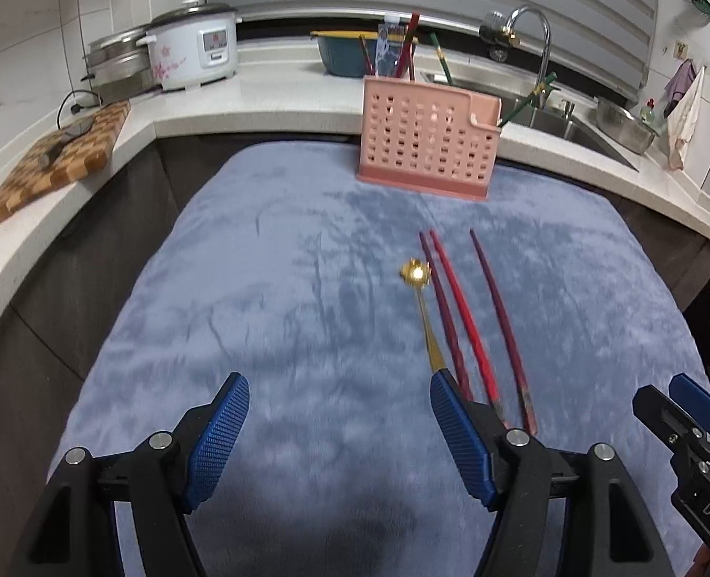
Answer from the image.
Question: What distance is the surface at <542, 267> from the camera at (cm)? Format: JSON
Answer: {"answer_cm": 31.9}

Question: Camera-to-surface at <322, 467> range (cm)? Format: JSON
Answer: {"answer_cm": 18.1}

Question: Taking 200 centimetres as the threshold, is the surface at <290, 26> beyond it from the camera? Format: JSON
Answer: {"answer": false}

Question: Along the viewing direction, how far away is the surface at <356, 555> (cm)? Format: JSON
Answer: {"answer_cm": 14.3}

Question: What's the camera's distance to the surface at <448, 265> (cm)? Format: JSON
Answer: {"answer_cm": 31.2}

